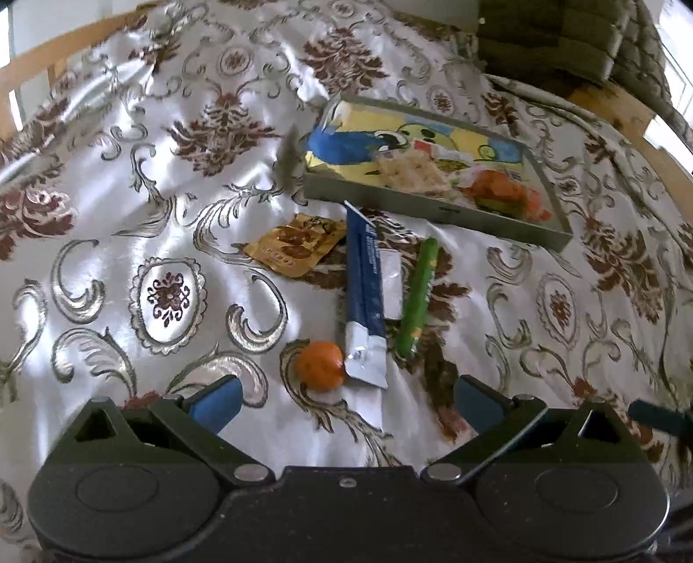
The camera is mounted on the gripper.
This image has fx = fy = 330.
point (300, 169) depth estimate: 400mm
point (202, 132) camera distance: 394mm
viewer distance to point (161, 150): 317mm
